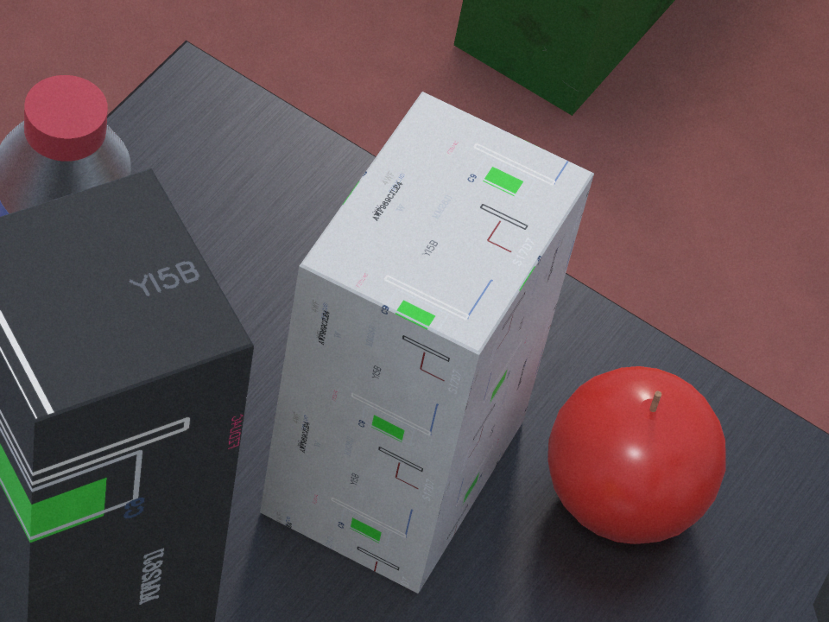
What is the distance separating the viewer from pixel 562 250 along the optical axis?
986 millimetres

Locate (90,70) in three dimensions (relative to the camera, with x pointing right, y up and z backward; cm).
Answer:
(-25.9, 19.2, -224.7)

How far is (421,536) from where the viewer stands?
1.015 metres

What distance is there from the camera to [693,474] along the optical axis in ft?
3.383

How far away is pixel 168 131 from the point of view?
45.69 inches

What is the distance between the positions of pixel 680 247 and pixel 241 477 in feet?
3.904

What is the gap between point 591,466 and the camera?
40.58 inches

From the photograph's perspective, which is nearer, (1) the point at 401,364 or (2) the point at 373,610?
(1) the point at 401,364

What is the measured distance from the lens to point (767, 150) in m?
2.289

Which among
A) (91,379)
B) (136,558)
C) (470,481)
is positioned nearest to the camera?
(91,379)

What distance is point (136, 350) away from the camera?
85.6cm

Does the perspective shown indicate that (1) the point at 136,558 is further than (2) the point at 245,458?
No

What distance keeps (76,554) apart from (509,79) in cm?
142.4

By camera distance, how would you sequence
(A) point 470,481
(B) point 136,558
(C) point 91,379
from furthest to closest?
(A) point 470,481, (B) point 136,558, (C) point 91,379

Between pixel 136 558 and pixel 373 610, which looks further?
pixel 373 610

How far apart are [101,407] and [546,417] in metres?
0.291

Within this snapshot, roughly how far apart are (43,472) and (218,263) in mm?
273

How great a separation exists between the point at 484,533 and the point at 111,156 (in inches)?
7.85

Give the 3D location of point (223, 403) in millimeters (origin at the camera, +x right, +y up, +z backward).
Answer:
(-60, -29, -882)

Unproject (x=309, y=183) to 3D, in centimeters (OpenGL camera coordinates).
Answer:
(-4.3, 5.2, -115.4)

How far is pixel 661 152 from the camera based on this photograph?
2.274 metres

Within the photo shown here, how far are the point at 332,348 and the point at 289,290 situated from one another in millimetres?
165

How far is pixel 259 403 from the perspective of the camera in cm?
108.7
